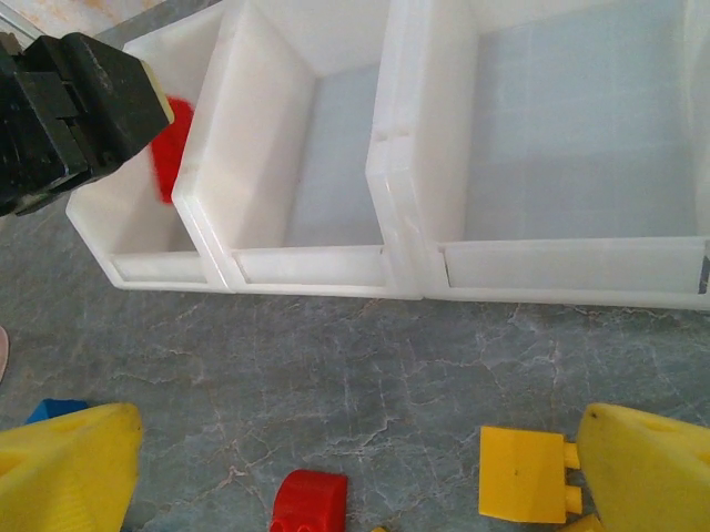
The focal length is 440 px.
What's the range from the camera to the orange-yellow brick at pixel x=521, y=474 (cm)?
Maybe 16.1 centimetres.
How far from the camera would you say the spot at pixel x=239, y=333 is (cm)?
Roughly 28.9 centimetres.
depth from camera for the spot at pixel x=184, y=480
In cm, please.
Approximately 27.3 centimetres.
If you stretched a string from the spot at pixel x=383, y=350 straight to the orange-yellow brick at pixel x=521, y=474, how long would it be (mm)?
Somewhere around 94 millimetres.
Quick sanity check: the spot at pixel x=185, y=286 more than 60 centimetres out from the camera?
No.
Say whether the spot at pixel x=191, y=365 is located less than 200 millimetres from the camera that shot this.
No.
